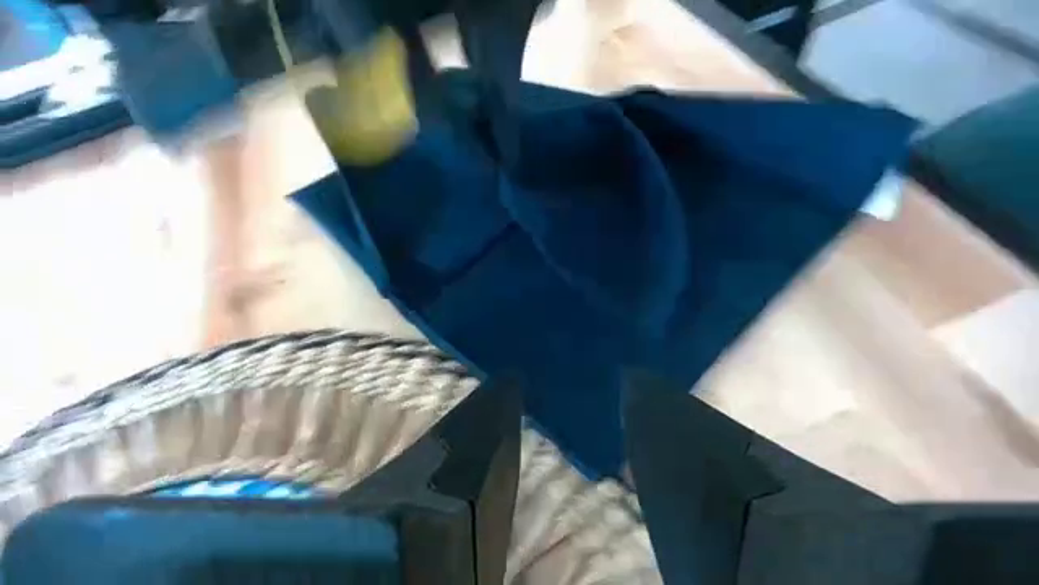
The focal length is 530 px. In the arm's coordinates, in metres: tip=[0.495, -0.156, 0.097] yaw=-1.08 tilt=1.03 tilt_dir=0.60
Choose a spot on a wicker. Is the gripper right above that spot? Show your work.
Wicker: pixel (297, 407)
Going straight down, the gripper lands at: (602, 518)
Error right in the image ≈ -0.127 m
Error up in the image ≈ 0.053 m
Image right, in the arm's axes = (cos(yaw), sin(yaw)) = (cos(-1.08), sin(-1.08)) = (0.471, -0.882)
Image up, in the arm's axes = (-sin(yaw), cos(yaw)) = (0.882, 0.471)
Move = error right * image right + error up * image up = -0.127 * (0.471, -0.882) + 0.053 * (0.882, 0.471) = (-0.013, 0.137) m
Goal = tip + move = (0.495, -0.156) + (-0.013, 0.137) = (0.482, -0.019) m
Distance to move = sqrt((-0.013)^2 + 0.137^2) = 0.138 m
Lined up (within 0.02 m)? 0.138 >= 0.02, so no
